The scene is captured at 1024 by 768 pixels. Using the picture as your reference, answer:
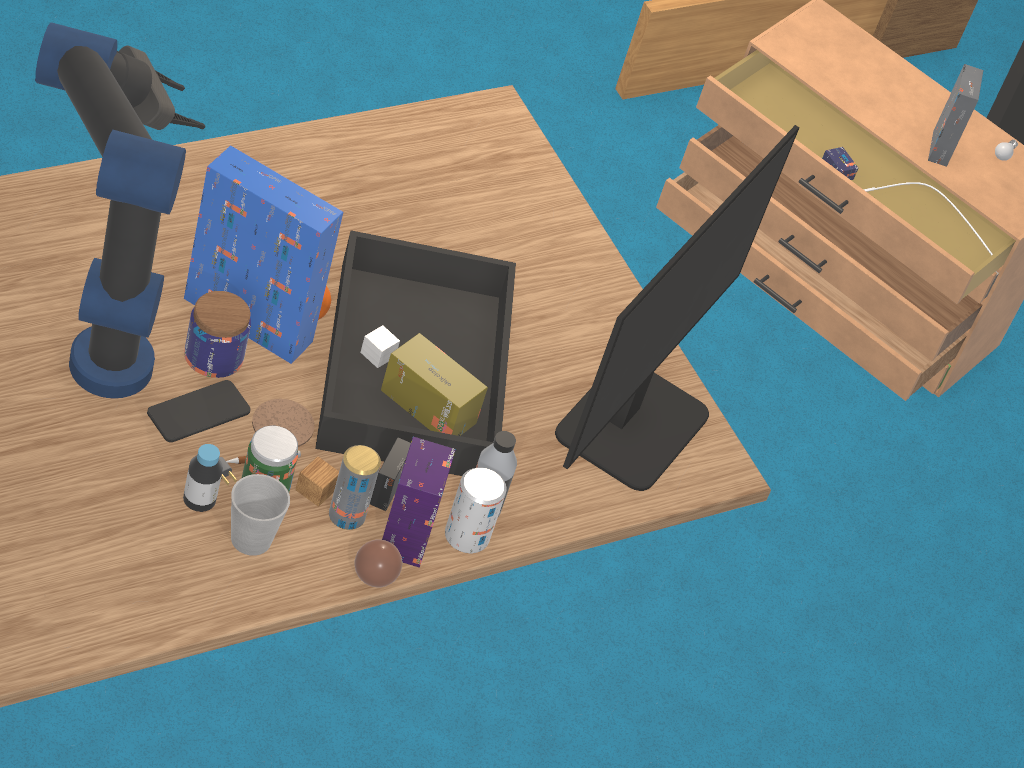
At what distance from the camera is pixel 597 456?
3.86 metres

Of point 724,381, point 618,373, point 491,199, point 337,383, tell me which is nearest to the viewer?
point 618,373

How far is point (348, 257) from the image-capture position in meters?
3.92

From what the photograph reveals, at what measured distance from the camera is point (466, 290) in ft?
13.22

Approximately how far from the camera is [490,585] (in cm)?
466.8

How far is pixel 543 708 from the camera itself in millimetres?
4517

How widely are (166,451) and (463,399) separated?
0.43 meters

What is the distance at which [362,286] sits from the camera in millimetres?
3990

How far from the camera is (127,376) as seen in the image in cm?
373.0

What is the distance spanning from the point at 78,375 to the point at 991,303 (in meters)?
2.05

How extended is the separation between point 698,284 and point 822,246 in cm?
136.4

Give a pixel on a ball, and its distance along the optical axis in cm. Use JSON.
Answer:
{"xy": [378, 563], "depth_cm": 357.6}

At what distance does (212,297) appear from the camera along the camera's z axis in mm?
3771

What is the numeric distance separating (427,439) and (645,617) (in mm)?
1087

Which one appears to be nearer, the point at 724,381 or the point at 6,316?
the point at 6,316

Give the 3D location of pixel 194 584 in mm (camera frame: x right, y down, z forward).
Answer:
(-437, 276, 3559)

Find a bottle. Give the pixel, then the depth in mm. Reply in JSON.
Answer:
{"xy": [203, 479], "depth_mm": 3589}

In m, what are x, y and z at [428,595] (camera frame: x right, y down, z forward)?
(-0.149, 0.378, 4.624)

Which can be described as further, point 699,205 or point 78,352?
point 699,205
